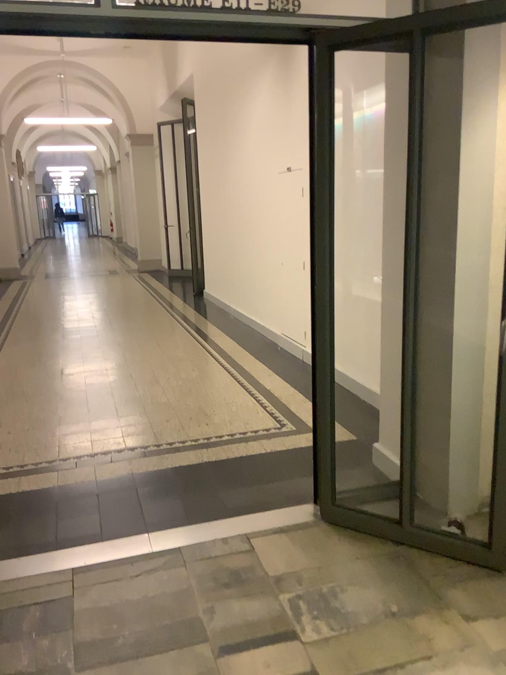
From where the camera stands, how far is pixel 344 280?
4.59m

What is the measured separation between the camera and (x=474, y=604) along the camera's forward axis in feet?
7.37

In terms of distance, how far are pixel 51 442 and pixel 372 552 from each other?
2254 millimetres

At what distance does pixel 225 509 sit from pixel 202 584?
0.59m

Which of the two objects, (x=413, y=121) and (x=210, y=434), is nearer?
(x=413, y=121)

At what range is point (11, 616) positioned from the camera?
229 centimetres

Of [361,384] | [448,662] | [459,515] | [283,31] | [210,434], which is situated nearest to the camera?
[448,662]

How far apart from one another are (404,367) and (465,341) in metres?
0.37

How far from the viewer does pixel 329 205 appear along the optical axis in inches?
104

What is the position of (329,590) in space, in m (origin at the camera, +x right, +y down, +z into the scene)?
(0.30, 0.98, 2.37)

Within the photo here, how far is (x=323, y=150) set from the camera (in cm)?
254

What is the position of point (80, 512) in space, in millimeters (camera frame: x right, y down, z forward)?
(-848, 861, 3027)

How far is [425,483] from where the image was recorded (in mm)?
2812

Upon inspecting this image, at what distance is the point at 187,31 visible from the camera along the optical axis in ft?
7.75

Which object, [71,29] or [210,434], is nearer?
[71,29]

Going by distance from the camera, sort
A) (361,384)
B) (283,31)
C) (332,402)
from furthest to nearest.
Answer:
(361,384), (332,402), (283,31)

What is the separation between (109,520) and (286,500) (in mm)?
863

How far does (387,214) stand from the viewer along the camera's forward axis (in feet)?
7.81

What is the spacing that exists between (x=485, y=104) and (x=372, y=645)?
207cm

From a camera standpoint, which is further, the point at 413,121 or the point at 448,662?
the point at 413,121

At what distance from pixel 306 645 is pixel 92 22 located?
233 centimetres

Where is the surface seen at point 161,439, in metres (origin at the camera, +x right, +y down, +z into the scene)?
(-0.59, 0.66, 3.96)

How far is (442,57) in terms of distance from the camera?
243 cm
